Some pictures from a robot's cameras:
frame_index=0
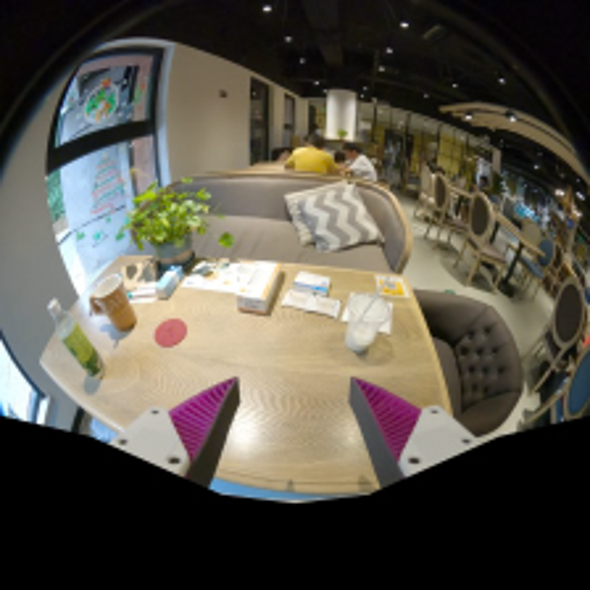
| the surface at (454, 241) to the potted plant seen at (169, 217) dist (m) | 3.76 |
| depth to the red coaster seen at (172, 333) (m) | 0.49 |
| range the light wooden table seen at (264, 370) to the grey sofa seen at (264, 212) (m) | 1.35 |
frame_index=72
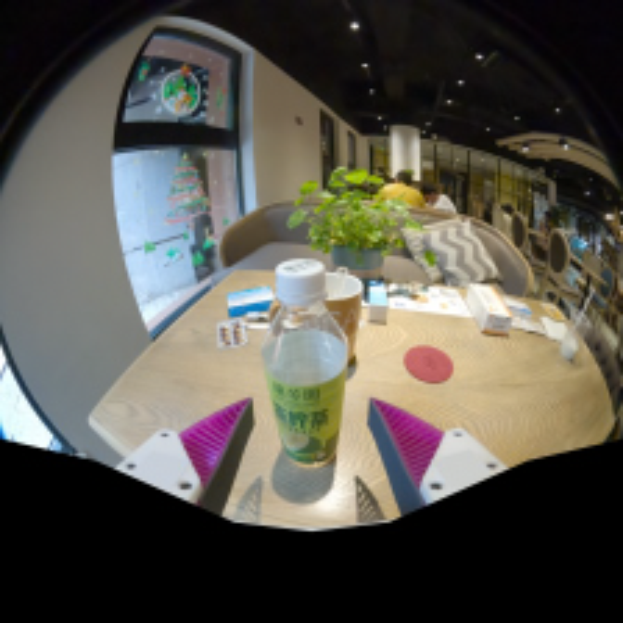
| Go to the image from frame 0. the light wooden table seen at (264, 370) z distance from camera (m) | 0.44 |
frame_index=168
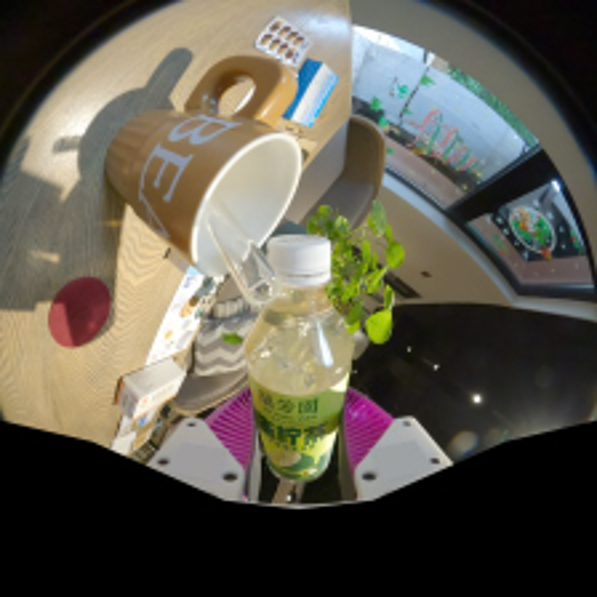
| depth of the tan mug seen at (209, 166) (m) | 0.07 |
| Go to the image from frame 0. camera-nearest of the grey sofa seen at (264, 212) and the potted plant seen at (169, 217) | potted plant |
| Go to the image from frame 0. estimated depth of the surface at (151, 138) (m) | 1.31 |
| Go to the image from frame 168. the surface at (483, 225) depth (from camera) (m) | 1.17 |
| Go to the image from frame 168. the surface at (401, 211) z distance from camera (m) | 1.66 |
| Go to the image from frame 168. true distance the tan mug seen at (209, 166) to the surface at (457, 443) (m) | 3.36 |
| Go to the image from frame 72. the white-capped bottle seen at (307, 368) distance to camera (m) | 0.15 |
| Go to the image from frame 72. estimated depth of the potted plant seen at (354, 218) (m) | 0.49 |
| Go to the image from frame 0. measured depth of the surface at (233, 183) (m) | 1.49 |
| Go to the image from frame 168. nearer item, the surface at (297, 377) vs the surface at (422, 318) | surface at (297, 377) |
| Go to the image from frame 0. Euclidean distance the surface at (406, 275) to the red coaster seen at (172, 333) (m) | 2.14 |
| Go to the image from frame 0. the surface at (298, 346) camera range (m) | 0.49 |
